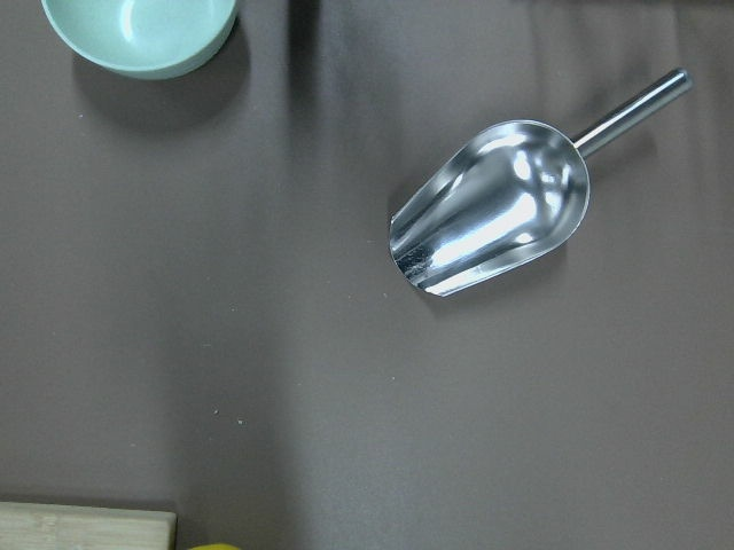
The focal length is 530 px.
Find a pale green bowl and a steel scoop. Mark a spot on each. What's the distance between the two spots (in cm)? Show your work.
Pale green bowl: pixel (139, 39), depth: about 39.8 cm
Steel scoop: pixel (508, 199), depth: about 37.9 cm
Offset in the image plane: about 29.9 cm
Depth offset = 39.8 - 37.9 = 1.9 cm
Distance = sqrt(offset in the image plane^2 + depth offset^2) = sqrt(29.9^2 + 1.9^2) = 30.0 cm
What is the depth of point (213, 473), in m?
0.39
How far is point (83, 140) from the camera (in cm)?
40.0
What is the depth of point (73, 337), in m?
0.39
